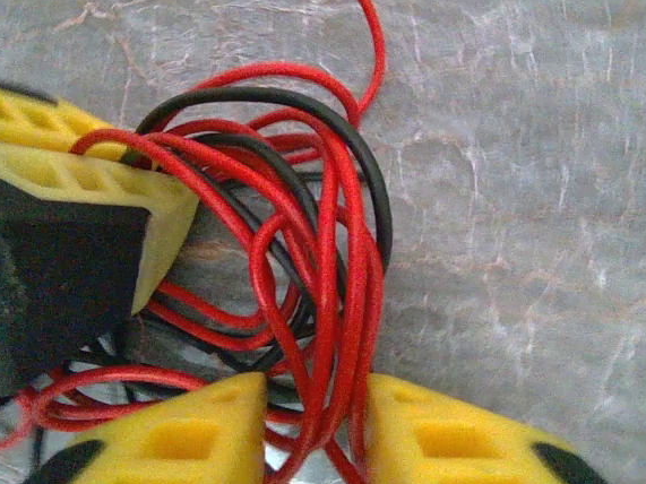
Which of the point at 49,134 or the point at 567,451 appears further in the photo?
the point at 49,134

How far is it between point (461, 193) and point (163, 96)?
0.106 m

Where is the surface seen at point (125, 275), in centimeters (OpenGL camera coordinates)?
(-4.7, -0.8, -10.5)

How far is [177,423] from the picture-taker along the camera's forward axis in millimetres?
71

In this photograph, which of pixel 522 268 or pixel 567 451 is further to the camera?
pixel 522 268

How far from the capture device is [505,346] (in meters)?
0.121

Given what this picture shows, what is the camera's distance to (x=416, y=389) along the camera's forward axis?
83mm

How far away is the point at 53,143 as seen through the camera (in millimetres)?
105

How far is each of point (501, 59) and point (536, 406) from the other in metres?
0.100

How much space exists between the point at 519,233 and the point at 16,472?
0.173 m

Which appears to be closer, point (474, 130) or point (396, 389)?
point (396, 389)

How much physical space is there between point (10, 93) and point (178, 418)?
9.4cm

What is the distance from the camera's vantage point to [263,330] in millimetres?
126

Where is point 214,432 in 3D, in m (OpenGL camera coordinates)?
(-0.017, -0.030, -0.069)

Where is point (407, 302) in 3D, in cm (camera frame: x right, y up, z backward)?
(2.4, -1.7, -12.8)

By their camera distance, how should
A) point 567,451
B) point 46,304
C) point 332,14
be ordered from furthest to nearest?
1. point 332,14
2. point 46,304
3. point 567,451

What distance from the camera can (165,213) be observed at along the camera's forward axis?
10.9 centimetres

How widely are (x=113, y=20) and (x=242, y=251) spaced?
0.104 metres

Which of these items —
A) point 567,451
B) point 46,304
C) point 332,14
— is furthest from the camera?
point 332,14

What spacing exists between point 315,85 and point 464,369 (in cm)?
9.8

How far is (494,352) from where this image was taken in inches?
4.79

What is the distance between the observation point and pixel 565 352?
0.389 feet

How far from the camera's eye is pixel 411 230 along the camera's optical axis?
13.1 cm
